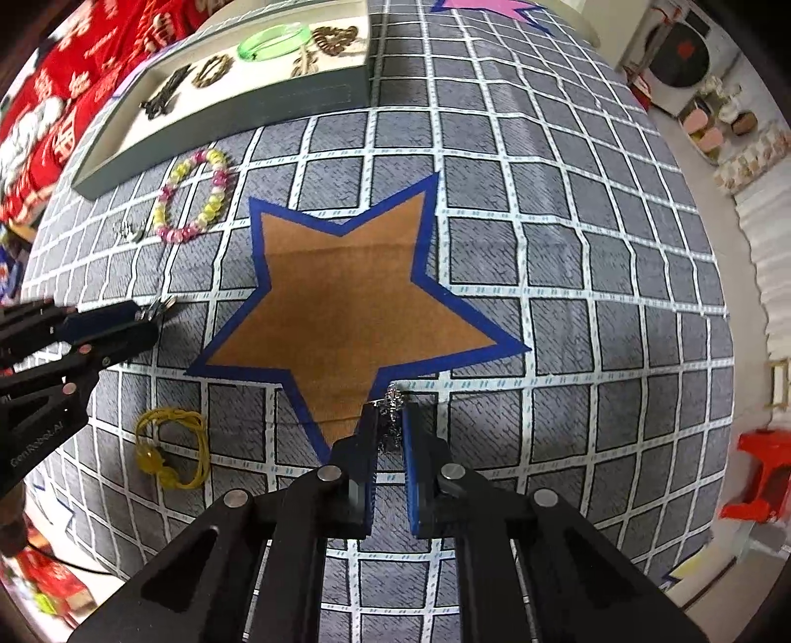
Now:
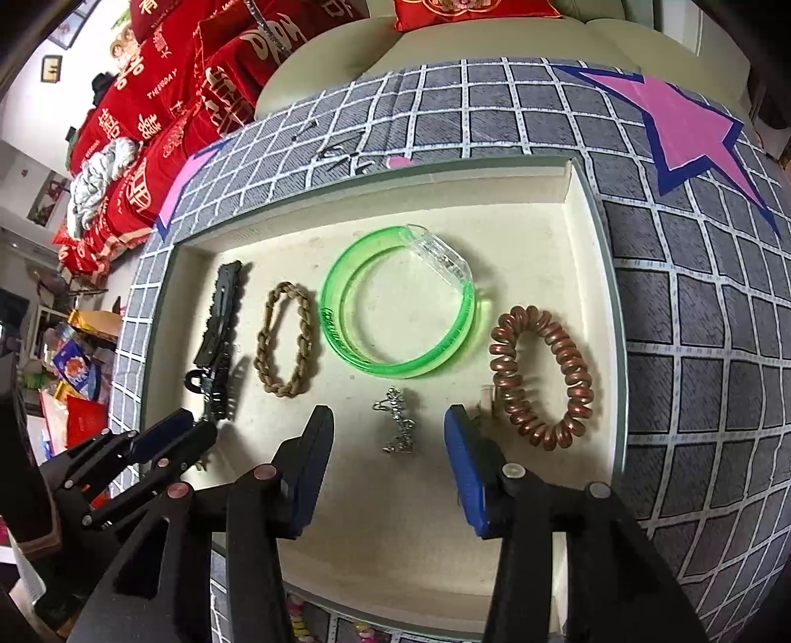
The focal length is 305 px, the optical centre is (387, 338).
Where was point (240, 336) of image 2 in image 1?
[181, 86]
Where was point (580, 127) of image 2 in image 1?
[391, 1]
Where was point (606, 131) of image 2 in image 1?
[407, 0]
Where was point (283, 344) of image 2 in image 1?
[209, 75]
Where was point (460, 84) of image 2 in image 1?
out of view
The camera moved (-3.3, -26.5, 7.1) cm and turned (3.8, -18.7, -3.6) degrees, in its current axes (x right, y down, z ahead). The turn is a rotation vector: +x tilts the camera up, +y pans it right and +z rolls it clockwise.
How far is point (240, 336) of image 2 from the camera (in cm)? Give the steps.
Match in image 1: (181, 86)
Lens distortion: too large to triangulate
Depth by eye ≈ 18.7 cm
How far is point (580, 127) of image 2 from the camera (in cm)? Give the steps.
Match in image 1: (391, 1)
Lens distortion: too large to triangulate
Depth by eye ≈ 13.8 cm
